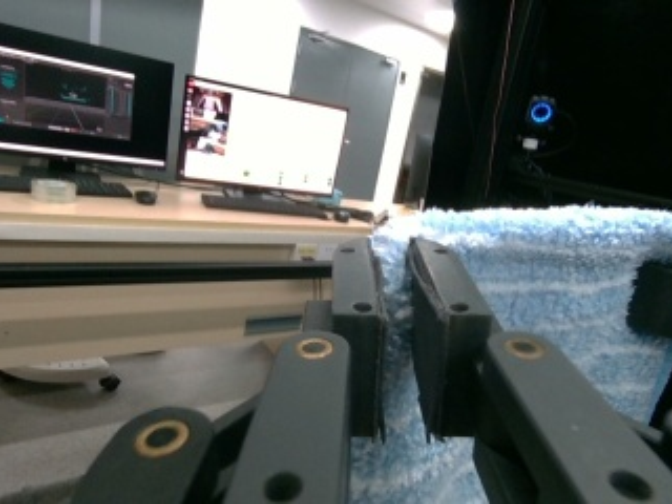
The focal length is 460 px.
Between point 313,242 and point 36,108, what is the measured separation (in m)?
0.917

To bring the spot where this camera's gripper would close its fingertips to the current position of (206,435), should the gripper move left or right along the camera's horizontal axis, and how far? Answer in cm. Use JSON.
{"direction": "left", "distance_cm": 2.8}

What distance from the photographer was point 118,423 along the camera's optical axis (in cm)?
150.0

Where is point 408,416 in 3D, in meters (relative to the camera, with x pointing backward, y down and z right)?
(-0.096, 0.035, 0.015)

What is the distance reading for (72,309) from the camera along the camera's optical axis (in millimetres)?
1219

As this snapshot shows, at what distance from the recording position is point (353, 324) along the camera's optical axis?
8.1 cm

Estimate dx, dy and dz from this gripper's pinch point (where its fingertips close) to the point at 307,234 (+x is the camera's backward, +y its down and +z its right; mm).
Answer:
(-1389, -66, -103)

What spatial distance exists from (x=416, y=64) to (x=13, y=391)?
14.468ft

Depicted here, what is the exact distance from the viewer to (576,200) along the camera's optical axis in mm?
1267

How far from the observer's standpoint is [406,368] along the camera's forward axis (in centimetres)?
9.7

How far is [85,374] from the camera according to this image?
1591 mm

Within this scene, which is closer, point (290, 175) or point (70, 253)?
point (70, 253)

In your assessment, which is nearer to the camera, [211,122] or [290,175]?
[211,122]

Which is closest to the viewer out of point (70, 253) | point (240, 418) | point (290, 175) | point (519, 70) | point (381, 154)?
point (240, 418)

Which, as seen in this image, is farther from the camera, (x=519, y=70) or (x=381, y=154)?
(x=381, y=154)

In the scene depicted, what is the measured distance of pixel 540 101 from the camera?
1337mm

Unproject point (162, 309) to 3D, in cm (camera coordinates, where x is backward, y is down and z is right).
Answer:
(-135.0, 17.0, -51.0)

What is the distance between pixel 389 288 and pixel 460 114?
1332 mm

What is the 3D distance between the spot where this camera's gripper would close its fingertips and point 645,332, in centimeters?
11.2

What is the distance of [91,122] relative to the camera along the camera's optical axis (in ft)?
4.695

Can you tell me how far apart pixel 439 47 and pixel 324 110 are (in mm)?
3614

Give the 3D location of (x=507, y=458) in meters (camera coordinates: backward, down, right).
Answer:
(-0.069, 0.032, 0.026)

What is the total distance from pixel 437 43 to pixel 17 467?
15.973ft

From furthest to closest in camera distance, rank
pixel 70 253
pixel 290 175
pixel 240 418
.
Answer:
1. pixel 290 175
2. pixel 70 253
3. pixel 240 418

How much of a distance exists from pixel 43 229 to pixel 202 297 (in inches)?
18.74

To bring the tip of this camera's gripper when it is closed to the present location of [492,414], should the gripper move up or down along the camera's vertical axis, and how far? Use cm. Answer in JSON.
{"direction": "down", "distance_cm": 1.8}

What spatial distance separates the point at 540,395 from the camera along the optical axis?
0.060 metres
